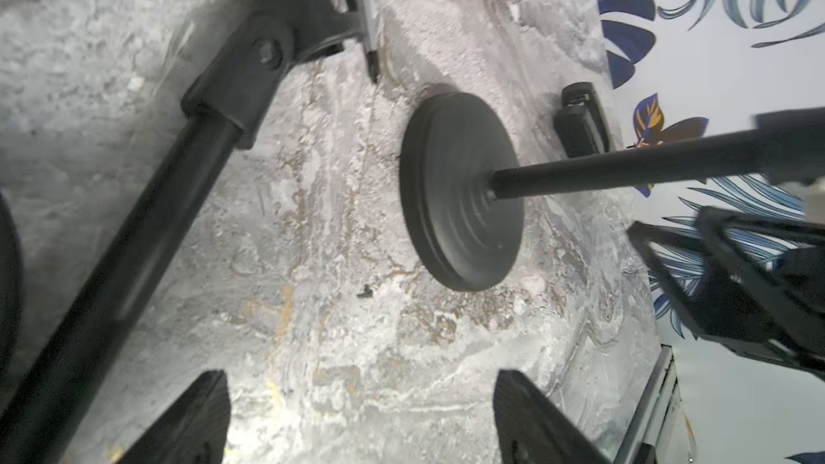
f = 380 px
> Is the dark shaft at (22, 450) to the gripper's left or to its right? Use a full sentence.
For alignment with the dark shaft at (22, 450), the direction of travel is left.
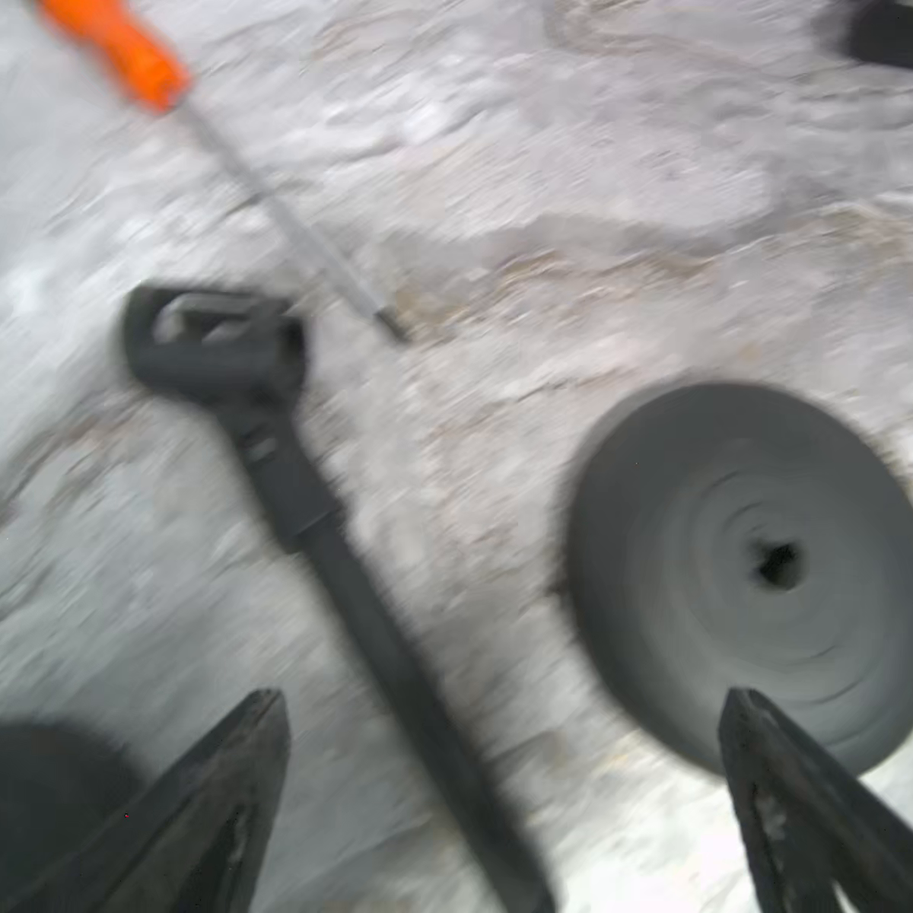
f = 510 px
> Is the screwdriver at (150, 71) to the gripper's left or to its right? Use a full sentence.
For alignment with the screwdriver at (150, 71), the direction of travel is left.
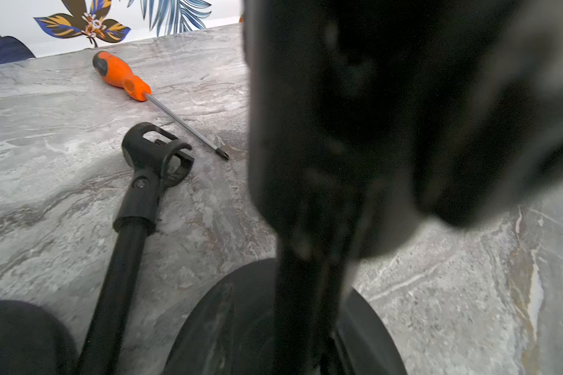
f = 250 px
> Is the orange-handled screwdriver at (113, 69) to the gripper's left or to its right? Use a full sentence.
For alignment with the orange-handled screwdriver at (113, 69), the direction of travel is left.
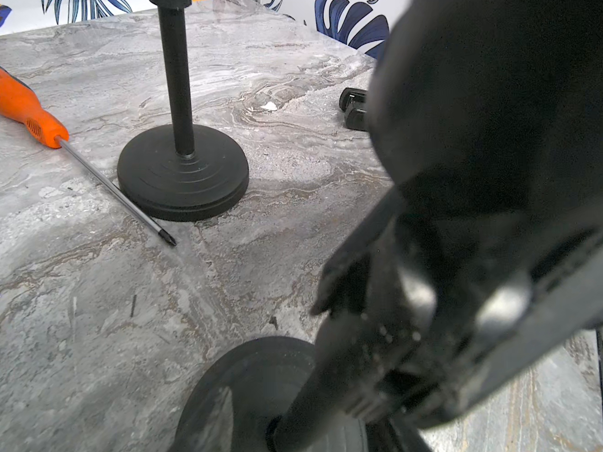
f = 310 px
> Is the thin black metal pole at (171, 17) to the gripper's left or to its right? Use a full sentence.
For alignment with the thin black metal pole at (171, 17), the direction of travel is left.
